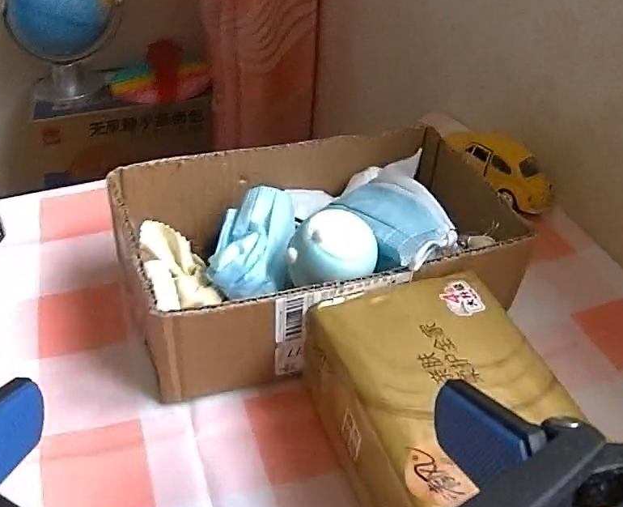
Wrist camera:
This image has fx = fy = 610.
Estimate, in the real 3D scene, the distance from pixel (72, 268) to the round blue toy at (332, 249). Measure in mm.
approximately 197 mm

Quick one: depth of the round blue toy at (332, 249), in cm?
approximately 29.7 cm

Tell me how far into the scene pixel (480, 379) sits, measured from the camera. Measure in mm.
approximately 256 mm

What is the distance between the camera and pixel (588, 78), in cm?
approximately 42.9 cm

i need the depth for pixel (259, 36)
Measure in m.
approximately 0.843 m

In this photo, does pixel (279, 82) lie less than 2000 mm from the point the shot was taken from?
yes

